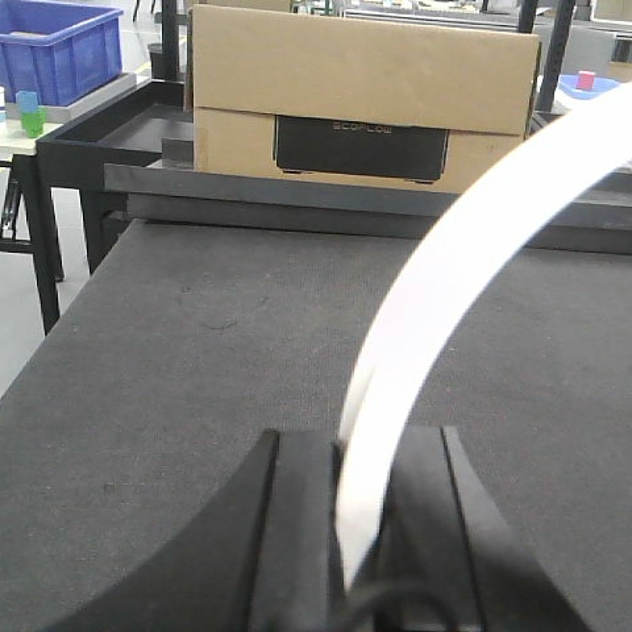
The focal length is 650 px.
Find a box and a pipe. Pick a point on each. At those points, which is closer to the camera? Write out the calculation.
Box: pixel (362, 86), depth: about 86.4 cm
Pipe: pixel (494, 217), depth: about 9.1 cm
Compare the depths: 9.1 < 86.4
Answer: pipe
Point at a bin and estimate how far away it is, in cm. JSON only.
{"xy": [26, 46], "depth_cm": 129.7}
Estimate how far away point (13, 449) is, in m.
0.533
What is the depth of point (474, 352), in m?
0.705
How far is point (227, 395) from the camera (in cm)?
61.0
